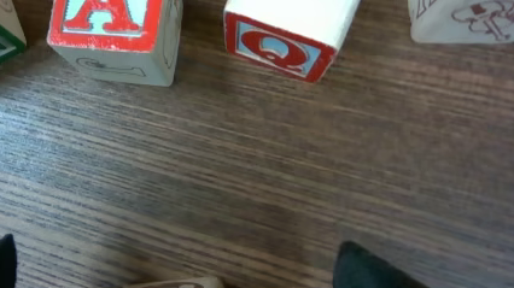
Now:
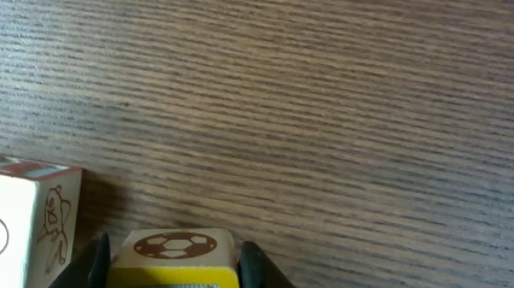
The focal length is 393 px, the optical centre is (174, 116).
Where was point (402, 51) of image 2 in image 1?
out of view
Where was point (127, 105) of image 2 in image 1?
out of view
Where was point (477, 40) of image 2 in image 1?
out of view
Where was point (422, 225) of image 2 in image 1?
out of view
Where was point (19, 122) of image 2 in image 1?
out of view
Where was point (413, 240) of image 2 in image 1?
out of view
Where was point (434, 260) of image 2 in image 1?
out of view
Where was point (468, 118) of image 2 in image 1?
out of view
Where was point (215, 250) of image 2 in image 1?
on the gripper
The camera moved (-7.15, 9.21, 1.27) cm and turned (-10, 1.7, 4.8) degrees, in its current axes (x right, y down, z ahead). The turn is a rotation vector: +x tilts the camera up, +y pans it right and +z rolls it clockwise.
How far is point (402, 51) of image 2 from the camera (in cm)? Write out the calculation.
In image 1: out of view, so can't triangulate
Depth: about 11.0 cm
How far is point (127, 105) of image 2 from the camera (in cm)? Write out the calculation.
In image 1: out of view, so can't triangulate
Depth: about 11.9 cm
